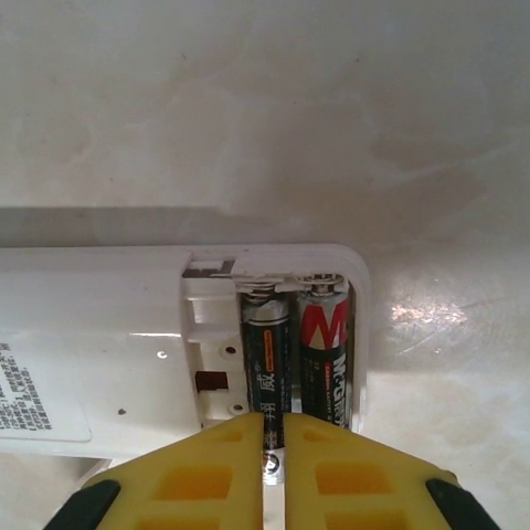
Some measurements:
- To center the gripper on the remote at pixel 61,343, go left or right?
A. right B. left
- B.
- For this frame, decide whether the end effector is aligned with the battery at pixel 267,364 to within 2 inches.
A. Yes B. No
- A.
